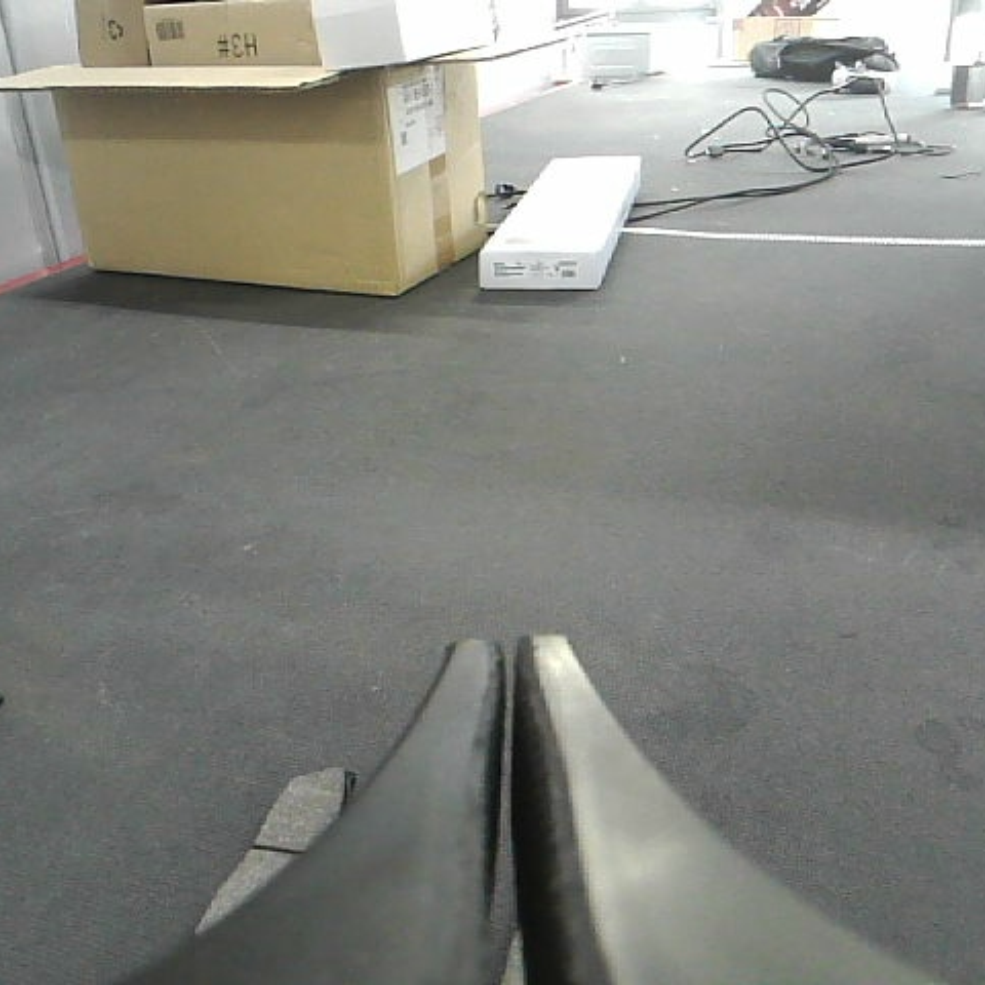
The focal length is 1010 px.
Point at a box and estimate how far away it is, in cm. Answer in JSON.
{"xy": [323, 179], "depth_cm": 112.2}
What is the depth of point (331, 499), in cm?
71.8
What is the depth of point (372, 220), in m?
1.122
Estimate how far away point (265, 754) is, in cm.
48.7
